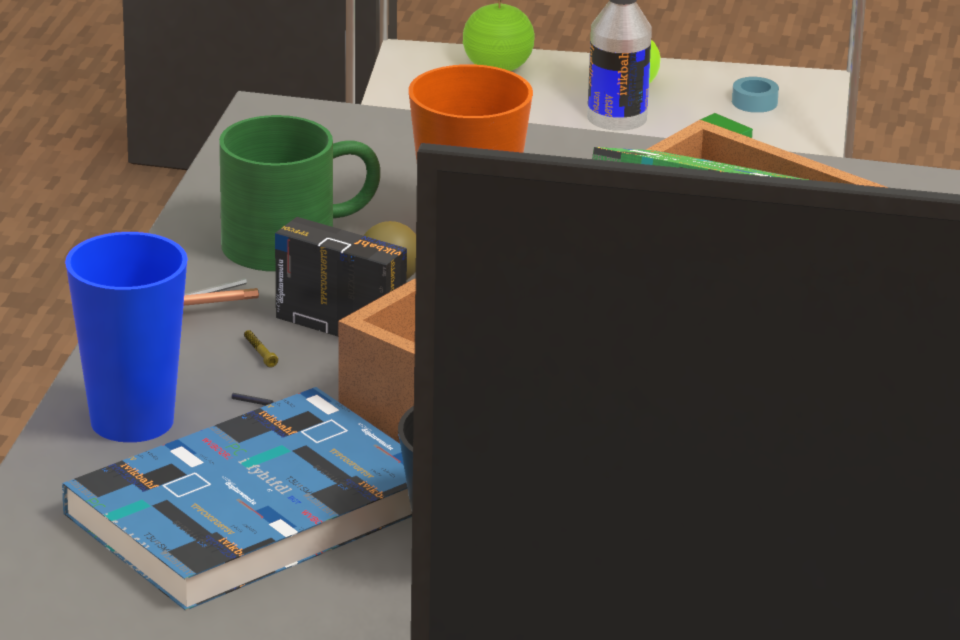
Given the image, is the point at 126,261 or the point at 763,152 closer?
the point at 126,261

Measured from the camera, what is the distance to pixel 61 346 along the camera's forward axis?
3.619 m

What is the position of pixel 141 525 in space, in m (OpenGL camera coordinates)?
(-0.197, -0.120, -1.915)

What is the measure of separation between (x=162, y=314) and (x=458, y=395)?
21.47 inches

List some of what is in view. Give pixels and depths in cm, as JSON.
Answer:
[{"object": "cup", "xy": [128, 330], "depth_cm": 198.9}, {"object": "bolt", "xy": [261, 349], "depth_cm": 212.8}]

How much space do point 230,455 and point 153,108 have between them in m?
2.021

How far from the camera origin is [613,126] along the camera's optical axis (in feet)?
11.138

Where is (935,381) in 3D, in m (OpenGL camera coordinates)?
(0.199, -0.027, -1.436)

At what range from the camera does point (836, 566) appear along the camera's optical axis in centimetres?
149.1

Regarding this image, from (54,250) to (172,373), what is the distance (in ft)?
5.949

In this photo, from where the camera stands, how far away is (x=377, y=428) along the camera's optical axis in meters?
2.039

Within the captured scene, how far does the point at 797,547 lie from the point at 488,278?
19.0 cm

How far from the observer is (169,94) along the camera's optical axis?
3949 mm

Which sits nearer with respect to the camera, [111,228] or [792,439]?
[792,439]

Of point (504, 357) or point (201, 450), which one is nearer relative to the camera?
point (504, 357)

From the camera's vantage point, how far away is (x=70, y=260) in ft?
6.569

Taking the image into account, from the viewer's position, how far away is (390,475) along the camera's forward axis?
77.51 inches

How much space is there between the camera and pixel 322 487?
1955 mm
